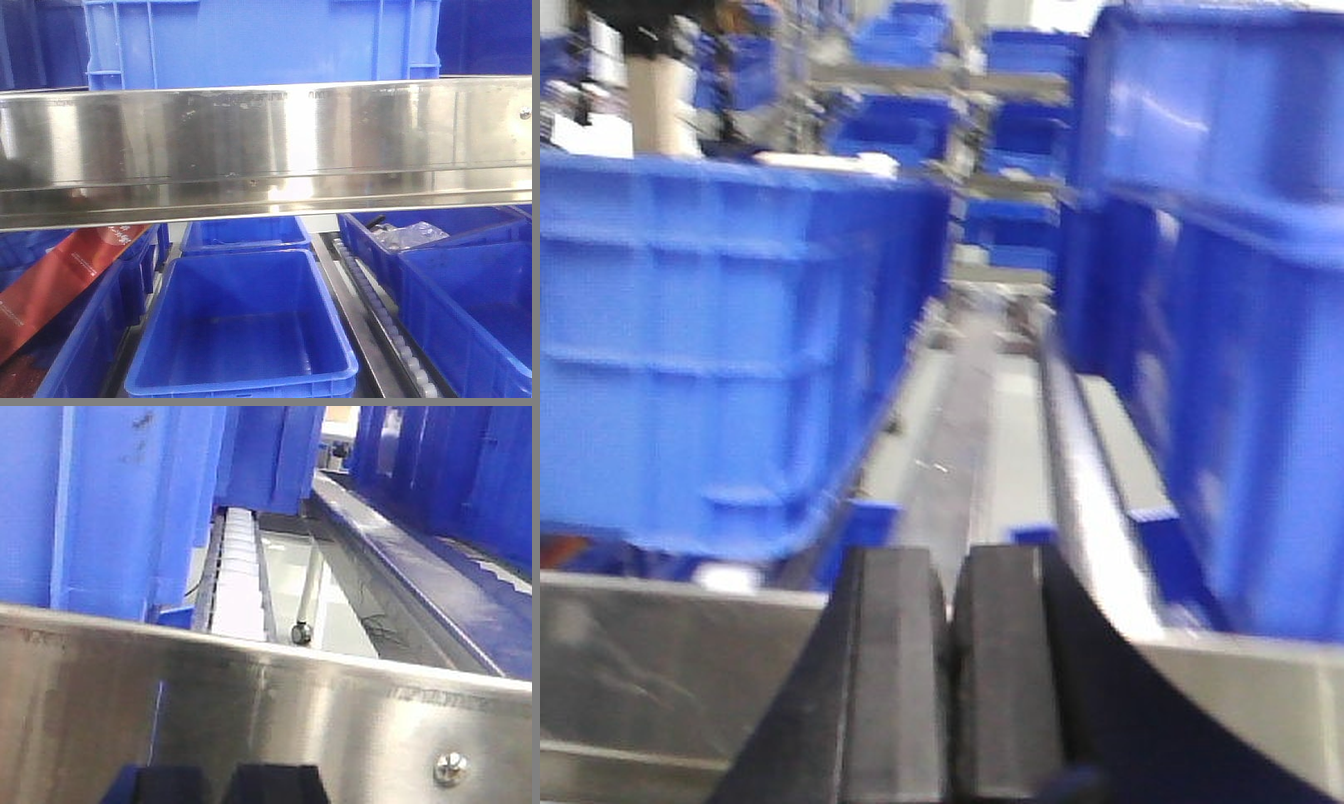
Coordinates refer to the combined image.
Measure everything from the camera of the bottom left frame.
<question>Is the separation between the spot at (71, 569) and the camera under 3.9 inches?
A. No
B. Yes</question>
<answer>A</answer>
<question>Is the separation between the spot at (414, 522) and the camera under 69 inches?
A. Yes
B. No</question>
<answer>A</answer>
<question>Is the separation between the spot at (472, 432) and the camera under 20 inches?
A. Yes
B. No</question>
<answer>B</answer>
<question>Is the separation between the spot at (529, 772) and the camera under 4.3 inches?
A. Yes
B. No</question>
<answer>B</answer>
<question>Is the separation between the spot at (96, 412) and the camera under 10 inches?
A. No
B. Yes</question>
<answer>B</answer>
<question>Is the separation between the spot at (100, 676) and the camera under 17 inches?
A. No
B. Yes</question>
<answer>B</answer>
